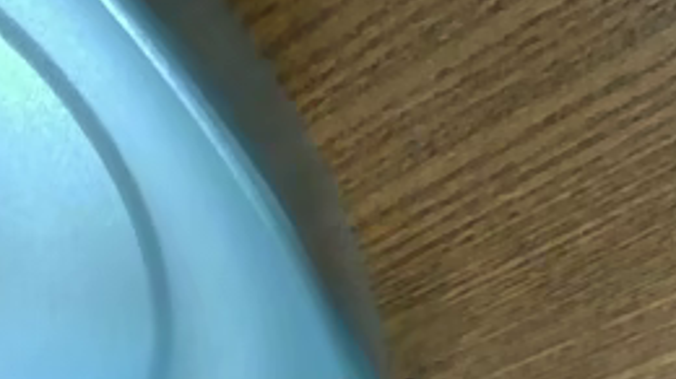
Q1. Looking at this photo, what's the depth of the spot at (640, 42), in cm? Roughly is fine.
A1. 10cm

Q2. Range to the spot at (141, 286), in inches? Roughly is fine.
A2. 5in

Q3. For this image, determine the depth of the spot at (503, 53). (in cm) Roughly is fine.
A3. 10cm

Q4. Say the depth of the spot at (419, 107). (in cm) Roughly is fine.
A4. 11cm

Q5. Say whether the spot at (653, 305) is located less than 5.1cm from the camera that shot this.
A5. no

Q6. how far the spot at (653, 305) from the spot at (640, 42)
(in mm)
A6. 39mm

